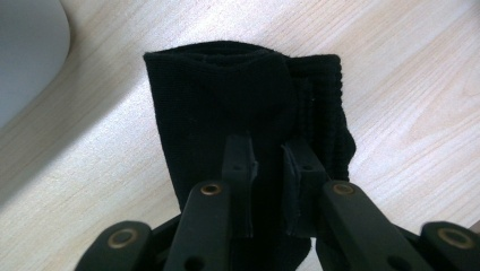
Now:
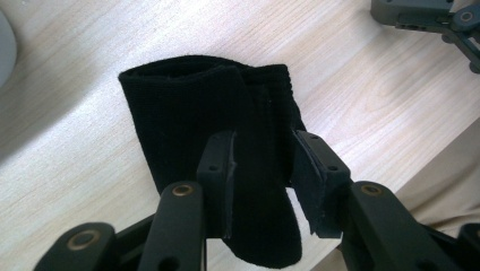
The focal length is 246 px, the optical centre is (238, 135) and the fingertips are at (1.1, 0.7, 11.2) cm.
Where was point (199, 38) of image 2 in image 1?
[258, 14]
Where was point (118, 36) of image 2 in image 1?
[169, 17]
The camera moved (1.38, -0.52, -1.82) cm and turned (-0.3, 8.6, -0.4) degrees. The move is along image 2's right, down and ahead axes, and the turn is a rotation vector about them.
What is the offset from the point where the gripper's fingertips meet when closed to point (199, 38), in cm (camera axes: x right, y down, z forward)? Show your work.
In image 1: (258, 14)
Lens distortion: small
With the camera's turn undone = (258, 14) rotated by (0.3, -8.6, 0.4) degrees = (222, 13)
Disparity in y = 13 - 38 = -25 px
Pixels from centre = 13 - 135 = -122 px
Depth = (focal length × move down - pixels from centre × move ahead) / disparity = (246 × (-0.52) - (-122) × (-1.82)) / (-25) = (-127.92 - 222.04) / (-25) = -349.96 / (-25) = 14.0 cm
Right of the camera = (x - centre x) × depth / focal length = (199 - 238) × 14.0 / 246 = -2.2 cm
Down from the camera = (y - centre y) × depth / focal length = (38 - 135) × 14.0 / 246 = -5.5 cm
From the fingertips = (right, down, depth) - fingertips = (-2.2, -5.5, 14.0) - (1.1, 0.7, 11.2) = (-3.3, -6.2, 2.8) cm
Is that point where the fingertips would close? no
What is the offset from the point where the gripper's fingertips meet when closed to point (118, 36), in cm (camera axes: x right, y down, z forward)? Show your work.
In image 1: (169, 17)
Lens distortion: small
With the camera's turn undone = (169, 17) rotated by (0.3, -8.6, 0.4) degrees = (128, 8)
Disparity in y = 8 - 36 = -28 px
Pixels from centre = 8 - 135 = -127 px
Depth = (focal length × move down - pixels from centre × move ahead) / disparity = (246 × (-0.52) - (-127) × (-1.82)) / (-28) = (-127.92 - 231.14) / (-28) = -359.06 / (-28) = 12.8 cm
Right of the camera = (x - centre x) × depth / focal length = (118 - 238) × 12.8 / 246 = -6.2 cm
Down from the camera = (y - centre y) × depth / focal length = (36 - 135) × 12.8 / 246 = -5.2 cm
From the fingertips = (right, down, depth) - fingertips = (-6.2, -5.2, 12.8) - (1.1, 0.7, 11.2) = (-7.3, -5.9, 1.6) cm
Is that point where the fingertips would close? no
